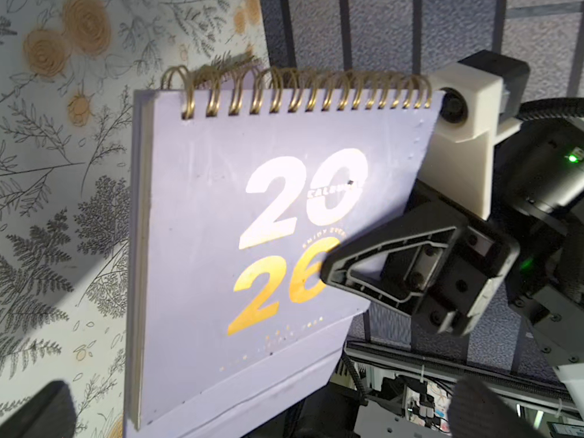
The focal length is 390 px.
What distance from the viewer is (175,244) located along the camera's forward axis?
13.6 cm

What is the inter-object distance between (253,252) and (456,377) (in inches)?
30.79

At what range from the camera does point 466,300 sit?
0.249m

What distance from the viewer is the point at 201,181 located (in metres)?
0.129

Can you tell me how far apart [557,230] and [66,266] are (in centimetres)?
33.2

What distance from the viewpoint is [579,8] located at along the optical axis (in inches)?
17.34

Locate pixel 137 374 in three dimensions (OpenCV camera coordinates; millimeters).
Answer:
(-63, 58, 158)

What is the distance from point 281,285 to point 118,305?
0.178 meters

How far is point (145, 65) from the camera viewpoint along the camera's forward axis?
30.3 cm

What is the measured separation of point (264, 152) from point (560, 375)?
29.4 centimetres

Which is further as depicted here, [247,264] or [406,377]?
[406,377]

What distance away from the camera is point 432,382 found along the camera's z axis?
2.823ft

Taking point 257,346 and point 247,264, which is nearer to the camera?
point 247,264

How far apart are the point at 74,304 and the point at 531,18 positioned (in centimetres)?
54.6

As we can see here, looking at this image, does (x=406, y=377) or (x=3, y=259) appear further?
(x=406, y=377)

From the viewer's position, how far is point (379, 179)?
0.664ft

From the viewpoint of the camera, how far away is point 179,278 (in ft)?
0.476

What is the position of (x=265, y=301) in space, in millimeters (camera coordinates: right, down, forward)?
(-14, 36, 192)

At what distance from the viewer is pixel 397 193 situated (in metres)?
0.220

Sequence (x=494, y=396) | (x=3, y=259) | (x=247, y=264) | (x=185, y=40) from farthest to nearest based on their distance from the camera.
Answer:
(x=185, y=40) → (x=3, y=259) → (x=247, y=264) → (x=494, y=396)

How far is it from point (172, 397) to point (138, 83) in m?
0.225

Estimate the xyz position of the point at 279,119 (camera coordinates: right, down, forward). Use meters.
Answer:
(-0.005, -0.034, 0.138)

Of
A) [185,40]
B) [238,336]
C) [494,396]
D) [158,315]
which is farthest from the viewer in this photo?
[185,40]
